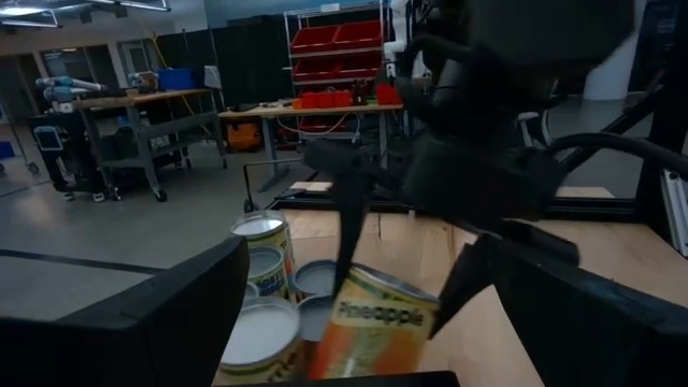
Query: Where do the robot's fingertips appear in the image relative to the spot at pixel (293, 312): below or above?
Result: above
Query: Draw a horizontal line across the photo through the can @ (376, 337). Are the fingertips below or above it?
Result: above
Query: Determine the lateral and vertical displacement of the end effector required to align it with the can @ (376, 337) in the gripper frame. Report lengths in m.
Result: 0.008 m to the right / 0.097 m down
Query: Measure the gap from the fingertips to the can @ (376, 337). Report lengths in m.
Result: 0.122 m
